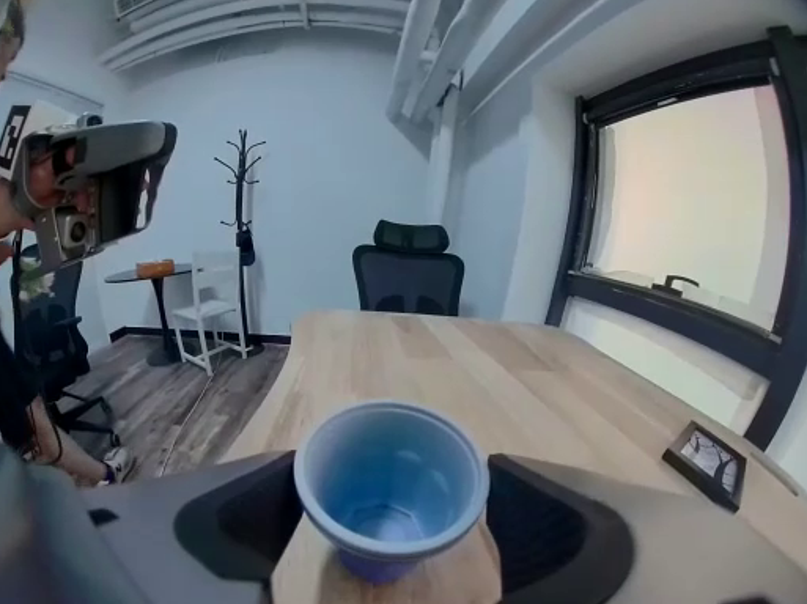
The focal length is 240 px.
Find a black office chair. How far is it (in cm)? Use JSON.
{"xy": [406, 280], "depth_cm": 106.3}
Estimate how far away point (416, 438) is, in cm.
9.7
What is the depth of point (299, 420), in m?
0.215
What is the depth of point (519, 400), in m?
0.285
